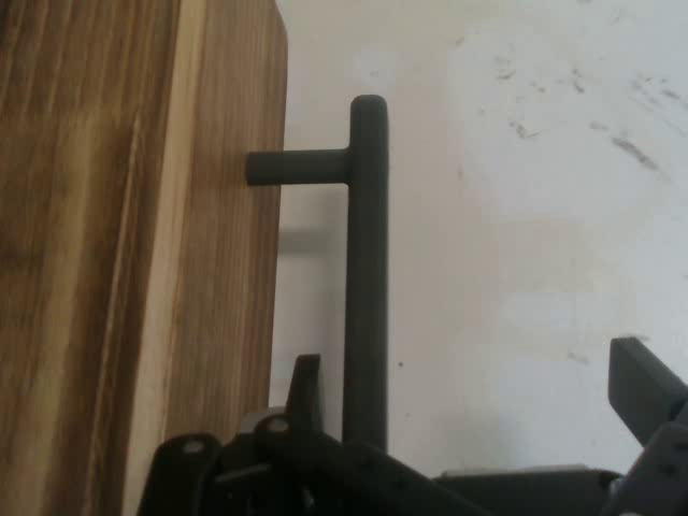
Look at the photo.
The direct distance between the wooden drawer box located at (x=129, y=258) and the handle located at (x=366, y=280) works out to 8.5 cm.
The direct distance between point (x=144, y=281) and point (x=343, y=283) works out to 13.4 cm.
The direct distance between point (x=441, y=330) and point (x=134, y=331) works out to 15.1 cm.
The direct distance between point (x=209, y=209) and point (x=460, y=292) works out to 13.0 cm.
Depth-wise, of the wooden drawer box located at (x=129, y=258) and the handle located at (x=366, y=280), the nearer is the wooden drawer box.
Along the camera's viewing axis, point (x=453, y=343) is 28.9 cm out.
